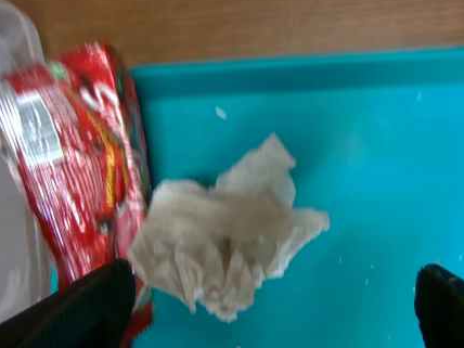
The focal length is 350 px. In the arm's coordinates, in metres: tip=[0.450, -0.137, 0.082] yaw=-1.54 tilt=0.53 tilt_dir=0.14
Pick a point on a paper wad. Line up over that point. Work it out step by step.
Paper wad: at (227, 233)
Spot straight below the gripper: (280, 247)
Offset right in the picture ~ -0.021 m
Offset up in the picture ~ 0.006 m
Picture right, in the arm's axes = (cos(yaw), sin(yaw)) = (cos(-1.54), sin(-1.54)) = (0.031, -1.000)
Picture up, in the arm's axes = (-sin(yaw), cos(yaw)) = (1.000, 0.031)
Move = offset right * picture right + offset up * picture up = -0.021 * (0.031, -1.000) + 0.006 * (1.000, 0.031) = (0.005, 0.021) m
Goal = tip + move = (0.450, -0.137) + (0.005, 0.021) = (0.455, -0.116) m
Distance to move = sqrt(0.005**2 + 0.021**2) = 0.022 m
Lined up before moving (within 0.02 m)? 0.022 >= 0.02, so no
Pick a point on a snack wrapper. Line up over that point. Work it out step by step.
Snack wrapper: at (80, 164)
Spot straight below the gripper: (280, 247)
Offset right in the picture ~ -0.092 m
Offset up in the picture ~ 0.033 m
Picture right, in the arm's axes = (cos(yaw), sin(yaw)) = (cos(-1.54), sin(-1.54)) = (0.031, -1.000)
Picture up, in the arm's axes = (-sin(yaw), cos(yaw)) = (1.000, 0.031)
Move = offset right * picture right + offset up * picture up = -0.092 * (0.031, -1.000) + 0.033 * (1.000, 0.031) = (0.030, 0.093) m
Goal = tip + move = (0.450, -0.137) + (0.030, 0.093) = (0.480, -0.044) m
Distance to move = sqrt(0.030**2 + 0.093**2) = 0.098 m
Lined up before moving (within 0.02 m)? 0.098 >= 0.02, so no
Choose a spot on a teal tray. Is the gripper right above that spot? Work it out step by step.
Teal tray: at (449, 153)
Spot straight below the gripper: (280, 247)
Offset right in the picture ~ 0.082 m
Offset up in the picture ~ 0.039 m
Picture right, in the arm's axes = (cos(yaw), sin(yaw)) = (cos(-1.54), sin(-1.54)) = (0.031, -1.000)
Picture up, in the arm's axes = (-sin(yaw), cos(yaw)) = (1.000, 0.031)
Move = offset right * picture right + offset up * picture up = 0.082 * (0.031, -1.000) + 0.039 * (1.000, 0.031) = (0.042, -0.081) m
Goal = tip + move = (0.450, -0.137) + (0.042, -0.081) = (0.492, -0.218) m
Distance to move = sqrt(0.042**2 + (-0.081)**2) = 0.091 m
Lined up (within 0.02 m)? 0.091 >= 0.02, so no
